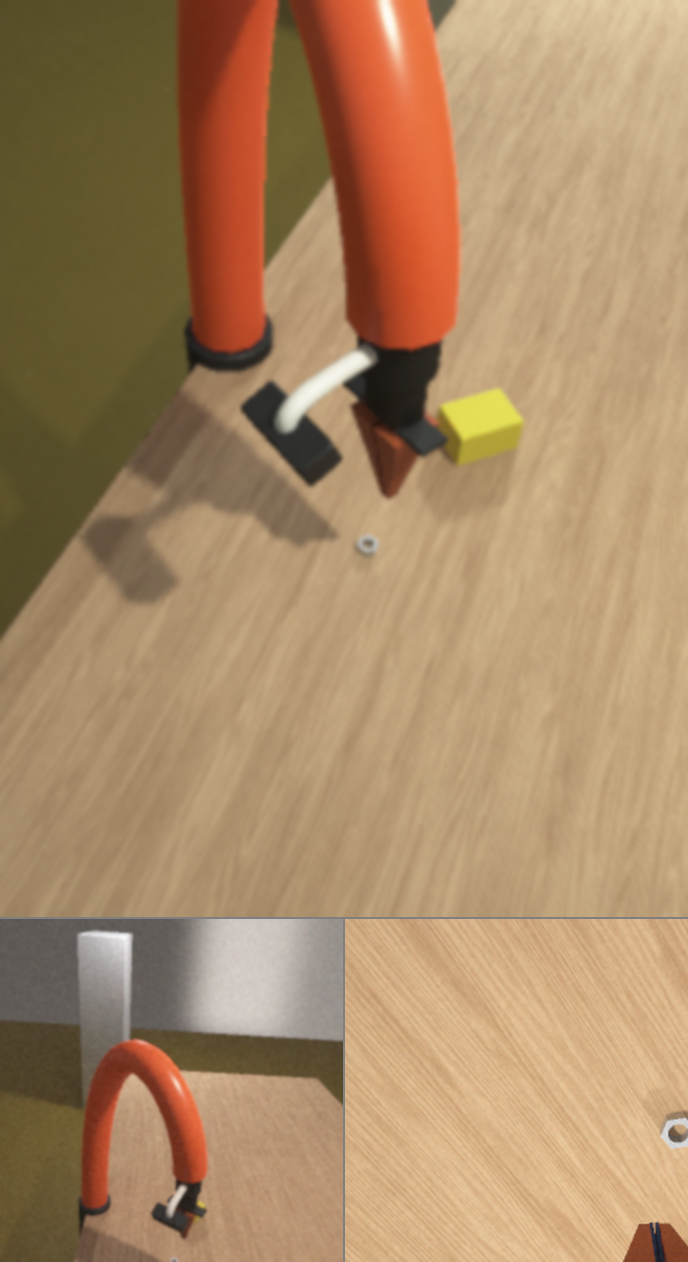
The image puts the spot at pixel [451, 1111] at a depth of 25.1 centimeters.
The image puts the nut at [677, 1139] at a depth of 22.5 centimeters.
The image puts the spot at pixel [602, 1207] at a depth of 25.2 centimeters.
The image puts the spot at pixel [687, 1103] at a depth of 22.2 centimeters.
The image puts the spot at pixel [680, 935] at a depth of 20.0 centimeters.
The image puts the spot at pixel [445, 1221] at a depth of 27.5 centimeters.
